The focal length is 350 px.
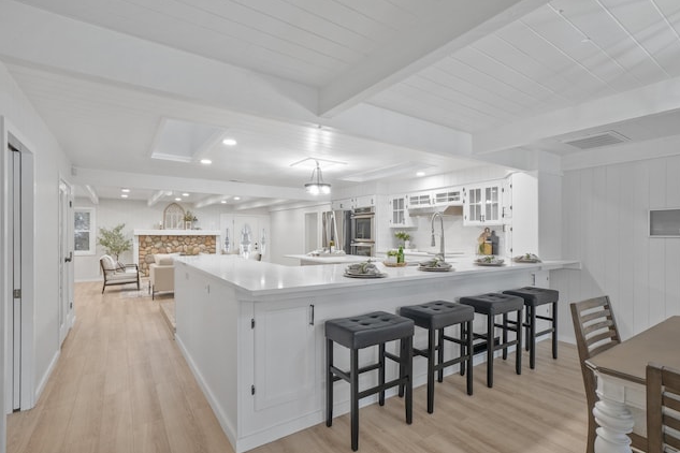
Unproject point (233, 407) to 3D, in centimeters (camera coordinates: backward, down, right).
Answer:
(-216, 111, -65)

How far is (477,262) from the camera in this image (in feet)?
11.9

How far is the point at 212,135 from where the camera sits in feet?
12.1

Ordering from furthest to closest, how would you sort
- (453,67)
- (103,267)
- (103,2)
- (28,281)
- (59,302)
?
(103,267), (59,302), (28,281), (453,67), (103,2)

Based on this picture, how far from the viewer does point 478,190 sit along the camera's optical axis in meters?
5.02

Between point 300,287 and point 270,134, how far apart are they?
1.83 m

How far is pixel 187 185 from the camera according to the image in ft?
19.4

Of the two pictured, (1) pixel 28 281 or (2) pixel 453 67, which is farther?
(1) pixel 28 281

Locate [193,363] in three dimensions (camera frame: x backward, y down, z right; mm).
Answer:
(-3182, 1237, -1319)

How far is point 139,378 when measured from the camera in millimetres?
3066

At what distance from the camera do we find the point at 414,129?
2.99m

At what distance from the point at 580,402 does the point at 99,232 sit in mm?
10876

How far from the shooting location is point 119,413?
8.06 ft

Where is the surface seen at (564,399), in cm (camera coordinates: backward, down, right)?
(-268, 132, 171)

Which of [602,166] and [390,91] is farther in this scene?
[602,166]

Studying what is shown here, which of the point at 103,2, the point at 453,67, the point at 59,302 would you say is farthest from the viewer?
the point at 59,302

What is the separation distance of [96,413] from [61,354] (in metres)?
1.60

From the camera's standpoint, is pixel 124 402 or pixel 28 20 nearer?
pixel 28 20

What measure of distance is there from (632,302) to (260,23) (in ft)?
14.4

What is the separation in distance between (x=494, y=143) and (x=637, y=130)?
1.29 m

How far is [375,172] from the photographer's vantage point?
18.2ft

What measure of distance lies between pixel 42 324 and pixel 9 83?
1905mm

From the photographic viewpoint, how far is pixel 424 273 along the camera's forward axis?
2.92 m
